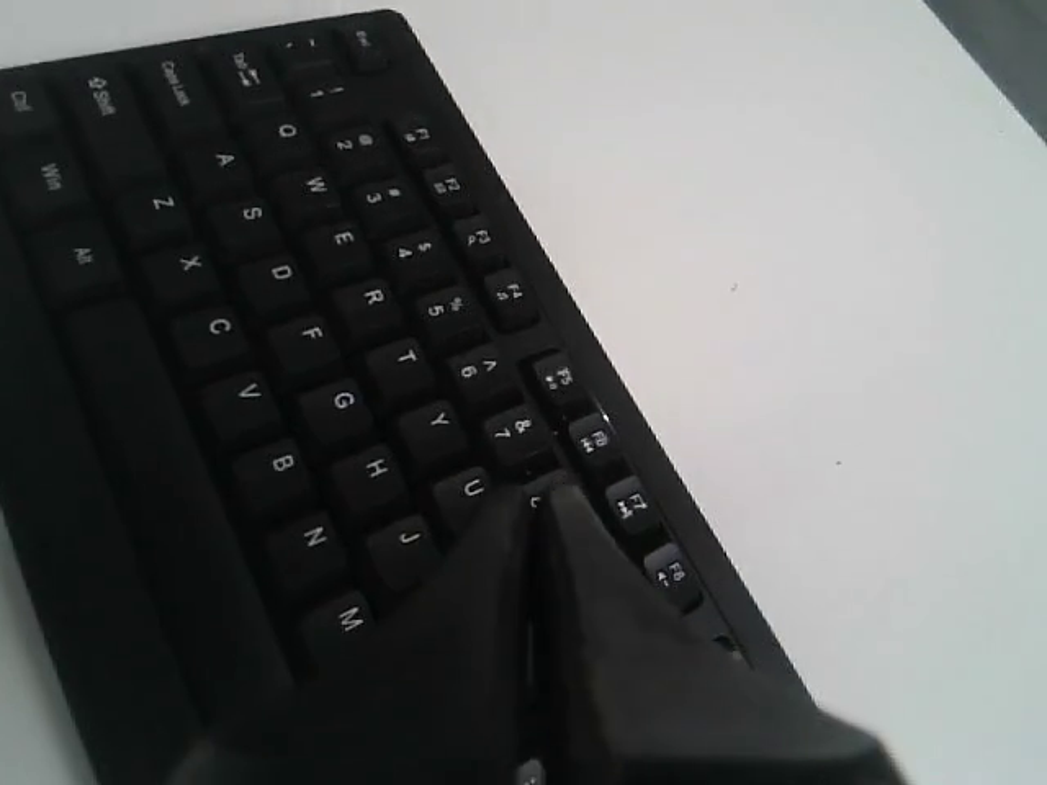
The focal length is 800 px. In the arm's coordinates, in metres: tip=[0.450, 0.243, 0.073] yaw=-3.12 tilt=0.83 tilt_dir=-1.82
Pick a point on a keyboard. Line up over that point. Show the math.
Keyboard: at (292, 331)
Spot straight below the gripper: (414, 644)
Offset right in the picture ≈ -0.039 m
Offset up in the picture ≈ 0.069 m
Picture right, in the arm's axes = (cos(yaw), sin(yaw)) = (cos(-3.12), sin(-3.12)) = (-1.000, -0.022)
Picture up, in the arm's axes = (-sin(yaw), cos(yaw)) = (0.022, -1.000)
Move = offset right * picture right + offset up * picture up = -0.039 * (-1.000, -0.022) + 0.069 * (0.022, -1.000) = (0.041, -0.068) m
Goal = tip + move = (0.450, 0.243) + (0.041, -0.068) = (0.491, 0.175) m
Length of the move = sqrt(0.041^2 + (-0.068)^2) = 0.079 m
Lined up before moving (within 0.02 m)? 0.079 >= 0.02, so no
